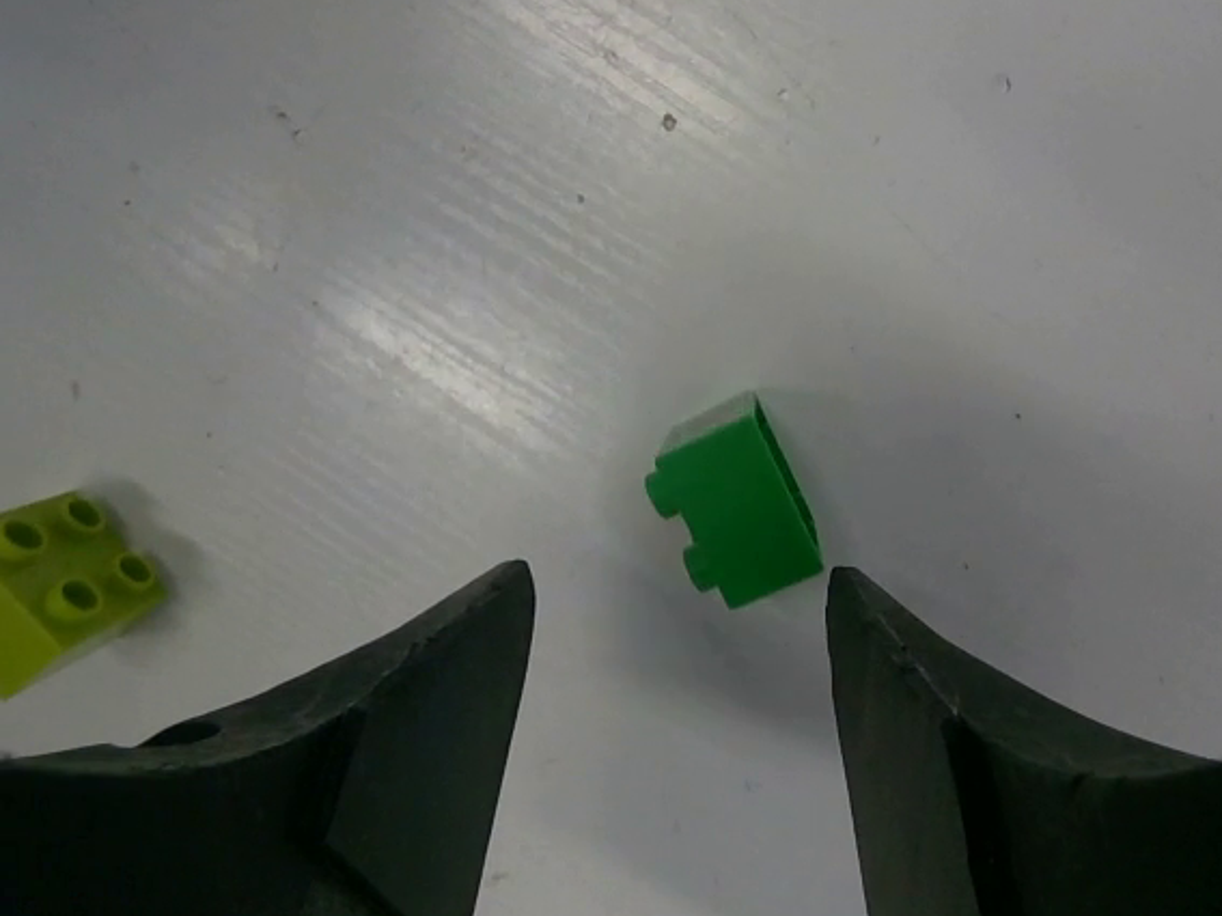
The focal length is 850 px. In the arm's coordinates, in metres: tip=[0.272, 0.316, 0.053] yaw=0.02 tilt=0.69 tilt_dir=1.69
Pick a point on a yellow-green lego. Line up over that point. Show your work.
Yellow-green lego: at (74, 585)
Going straight down, the gripper lands at: (688, 555)
Error right in the image ≈ -0.127 m
Error up in the image ≈ -0.007 m
Image right, in the arm's axes = (cos(yaw), sin(yaw)) = (cos(0.02), sin(0.02)) = (1.000, 0.020)
Image up, in the arm's axes = (-sin(yaw), cos(yaw)) = (-0.020, 1.000)
Move = error right * image right + error up * image up = -0.127 * (1.000, 0.020) + (-0.007) * (-0.020, 1.000) = (-0.127, -0.010) m
Goal = tip + move = (0.272, 0.316) + (-0.127, -0.010) = (0.145, 0.306) m
Distance to move = sqrt((-0.127)^2 + (-0.010)^2) = 0.127 m
Already lined up (within 0.02 m)? 0.127 >= 0.02, so no
